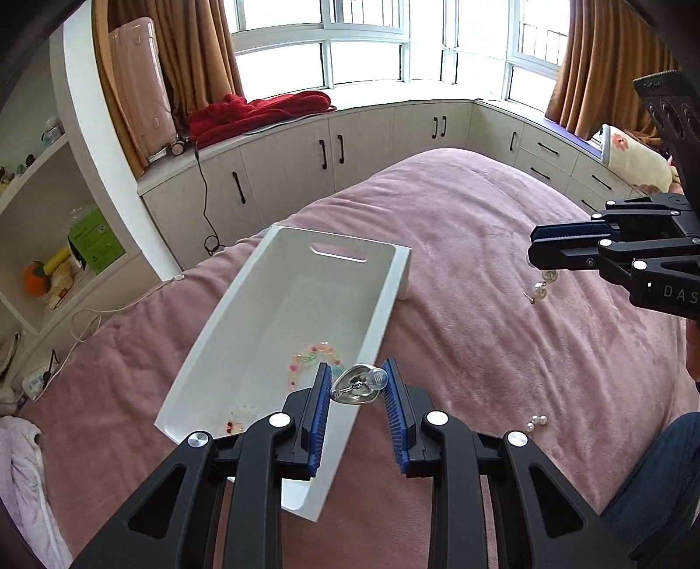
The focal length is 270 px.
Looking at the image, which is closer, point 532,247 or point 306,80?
point 532,247

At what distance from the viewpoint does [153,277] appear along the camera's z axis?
47.2 centimetres

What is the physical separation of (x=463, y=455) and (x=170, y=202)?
923 millimetres

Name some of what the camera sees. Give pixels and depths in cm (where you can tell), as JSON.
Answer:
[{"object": "white box", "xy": [381, 315], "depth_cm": 25.0}, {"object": "colourful bead bracelet", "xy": [313, 359]}, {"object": "silver heart-shaped earring", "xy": [355, 390], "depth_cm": 11.6}]

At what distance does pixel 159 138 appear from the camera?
618 millimetres

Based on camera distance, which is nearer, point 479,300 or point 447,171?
point 479,300

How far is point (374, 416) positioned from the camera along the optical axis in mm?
287

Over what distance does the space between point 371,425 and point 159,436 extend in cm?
29.0

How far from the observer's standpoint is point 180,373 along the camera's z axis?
228mm

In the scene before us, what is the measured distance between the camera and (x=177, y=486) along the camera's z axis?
5.0 cm

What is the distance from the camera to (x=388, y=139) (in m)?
1.05

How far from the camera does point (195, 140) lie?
65.8cm

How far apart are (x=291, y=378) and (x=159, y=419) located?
17.0cm

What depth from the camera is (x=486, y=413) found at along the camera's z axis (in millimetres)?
275

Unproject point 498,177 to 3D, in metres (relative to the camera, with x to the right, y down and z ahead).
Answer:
(0.352, -0.302, 0.532)

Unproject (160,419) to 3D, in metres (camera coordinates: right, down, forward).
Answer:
(-0.191, 0.116, 0.200)

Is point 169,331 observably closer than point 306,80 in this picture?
Yes

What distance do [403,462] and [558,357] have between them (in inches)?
14.39
